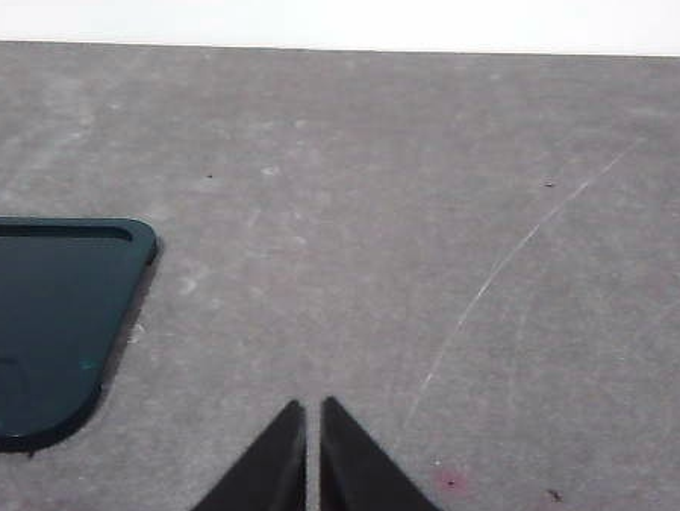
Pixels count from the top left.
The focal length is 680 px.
Estimate the extra distance from the camera to point (530, 46) compared with point (200, 261). Reply in plain English.
Along the optical axis, point (530, 46) lies beyond point (200, 261) by 0.320 metres.
Estimate the distance from the camera to point (656, 253). Reply in plain English.
Point (656, 253) lies at roughly 0.392 metres from the camera.
Compute the norm of the vector from point (656, 253) to point (338, 159). Reply in plain English.
In the real scene, point (656, 253) and point (338, 159) are separated by 0.211 metres, point to point.
Tell me how far it is between point (605, 112) and point (191, 395). Reply in plain English.
The actual distance between point (605, 112) and point (191, 395) is close to 0.437 metres.
Tell me the distance between the camera and point (338, 159). Reply in plain English.
Looking through the camera, point (338, 159) is about 0.484 metres away.
Determine the distance from point (530, 46) to point (220, 59). Reply in plain English.
The vector from point (530, 46) to point (220, 59) has a length of 0.307 metres.
Find the depth of point (220, 59). Reply in plain English.
The distance between the lens and point (220, 59) is 0.660 metres.
